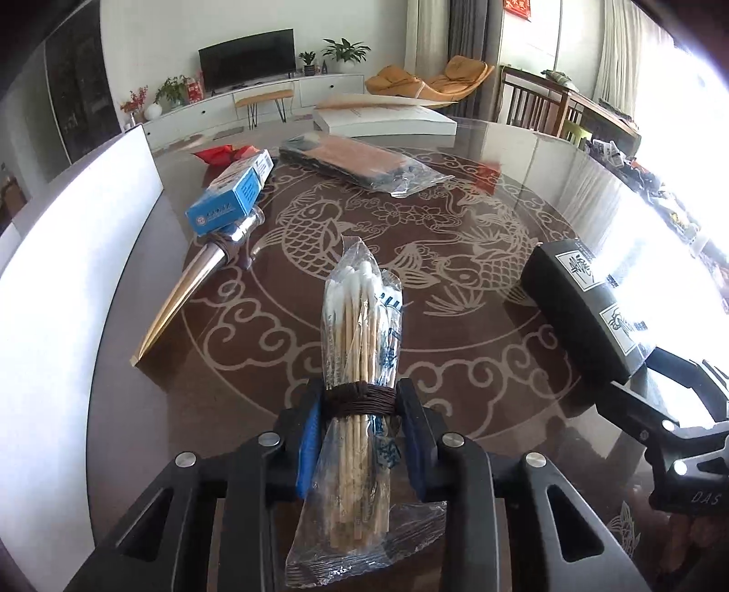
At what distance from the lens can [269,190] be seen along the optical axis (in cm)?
24.9

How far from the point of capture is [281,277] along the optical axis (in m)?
0.18

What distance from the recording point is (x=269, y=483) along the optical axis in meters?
0.06

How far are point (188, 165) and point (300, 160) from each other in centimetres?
19.6

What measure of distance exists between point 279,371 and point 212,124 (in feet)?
9.40

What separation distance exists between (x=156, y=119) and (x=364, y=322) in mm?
3070

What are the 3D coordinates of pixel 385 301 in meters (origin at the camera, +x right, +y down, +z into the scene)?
(0.012, -0.006, 0.122)

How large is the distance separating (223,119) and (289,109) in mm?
634

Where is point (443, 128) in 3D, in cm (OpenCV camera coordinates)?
(13.6, -29.4, 35.9)

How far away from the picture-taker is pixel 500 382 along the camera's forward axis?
135 millimetres

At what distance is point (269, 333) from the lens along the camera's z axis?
15.3 cm

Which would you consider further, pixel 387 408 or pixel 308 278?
pixel 308 278

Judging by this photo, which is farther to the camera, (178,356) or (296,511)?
(178,356)

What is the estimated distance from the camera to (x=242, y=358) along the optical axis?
0.472 ft

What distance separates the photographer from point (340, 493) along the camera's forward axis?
0.274ft

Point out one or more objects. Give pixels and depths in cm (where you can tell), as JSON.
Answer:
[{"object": "plastic-wrapped flat pack", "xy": [360, 164], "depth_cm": 24.9}, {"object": "white panel", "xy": [69, 273]}, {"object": "white flat box", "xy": [387, 119], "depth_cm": 33.4}, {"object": "blue carton", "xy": [233, 196], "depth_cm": 15.8}]

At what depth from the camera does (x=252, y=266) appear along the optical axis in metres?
0.18

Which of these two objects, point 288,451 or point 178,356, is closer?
point 288,451
